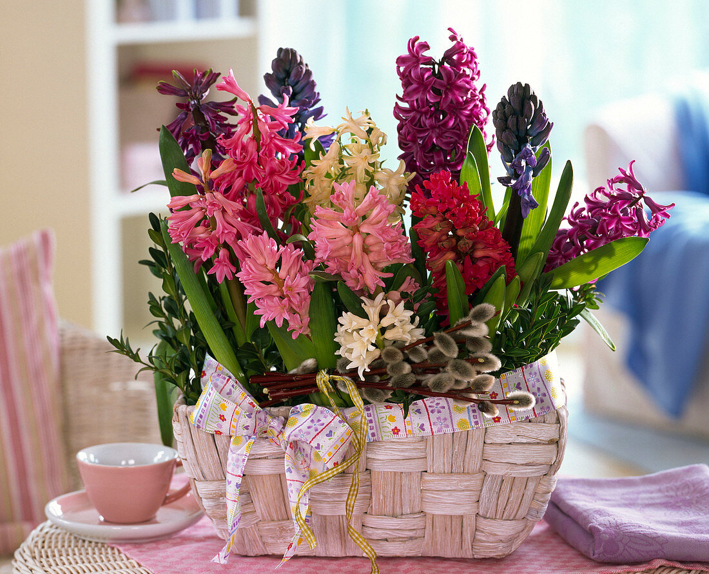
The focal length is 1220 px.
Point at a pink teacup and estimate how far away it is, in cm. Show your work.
Pixel: (129, 479)
Opposite edges: (79, 473), (189, 486)
Size in the image = √((189 - 79)² + (486 - 473)²) = 111 px
Physical size ≈ 11.1 cm
Depth = focal length × physical size / size in the image = 1220 × 11.1 / 111 = 122.0 cm
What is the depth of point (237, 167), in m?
1.062
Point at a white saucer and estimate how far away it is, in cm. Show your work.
Pixel: (103, 531)
Opposite edges: (48, 517), (200, 517)
Size in the image = 200 - 48 = 152 px
Physical size ≈ 15.7 cm
Depth = focal length × physical size / size in the image = 1220 × 15.7 / 152 = 126.0 cm
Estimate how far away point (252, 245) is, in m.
1.025
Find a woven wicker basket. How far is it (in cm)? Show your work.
Pixel: (391, 491)
Opposite edges: (196, 495), (553, 486)
Size in the image = √((553 - 196)² + (495 - 486)²) = 357 px
Physical size ≈ 33.0 cm
Depth = focal length × physical size / size in the image = 1220 × 33.0 / 357 = 112.8 cm
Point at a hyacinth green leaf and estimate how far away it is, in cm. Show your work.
Pixel: (203, 309)
Opposite edges: (160, 222), (242, 382)
Size in the image = √((242 - 160)² + (382 - 222)²) = 180 px
Physical size ≈ 16.3 cm
Depth = focal length × physical size / size in the image = 1220 × 16.3 / 180 = 110.5 cm
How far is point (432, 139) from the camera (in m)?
1.091
